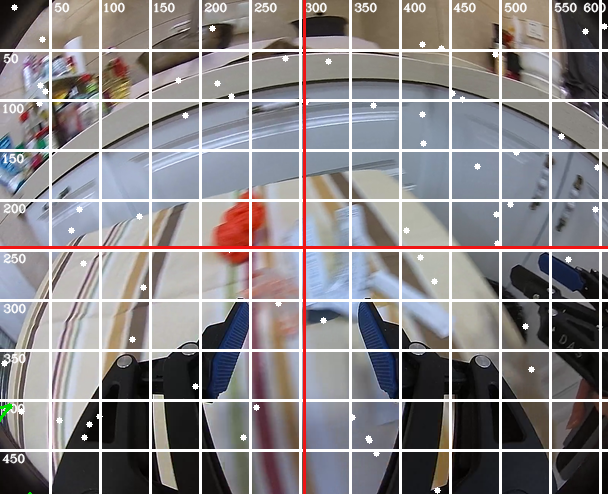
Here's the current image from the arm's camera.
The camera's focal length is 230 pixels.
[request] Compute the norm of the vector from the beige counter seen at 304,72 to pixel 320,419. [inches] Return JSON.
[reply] {"value_in": 20.1}
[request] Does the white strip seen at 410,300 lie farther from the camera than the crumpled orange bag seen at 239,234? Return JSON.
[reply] {"value": false}
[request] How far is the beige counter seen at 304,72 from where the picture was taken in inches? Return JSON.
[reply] {"value_in": 14.3}
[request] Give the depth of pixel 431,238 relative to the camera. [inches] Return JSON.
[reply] {"value_in": 9.9}
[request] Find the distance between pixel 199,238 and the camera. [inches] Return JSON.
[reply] {"value_in": 11.8}
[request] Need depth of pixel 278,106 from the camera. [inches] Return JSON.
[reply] {"value_in": 15.4}
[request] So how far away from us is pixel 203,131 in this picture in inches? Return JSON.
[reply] {"value_in": 15.8}
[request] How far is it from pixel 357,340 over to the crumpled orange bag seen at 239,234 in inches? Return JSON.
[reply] {"value_in": 6.3}
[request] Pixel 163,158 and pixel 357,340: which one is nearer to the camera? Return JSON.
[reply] {"value": "pixel 357,340"}
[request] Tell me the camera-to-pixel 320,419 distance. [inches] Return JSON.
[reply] {"value_in": 5.2}
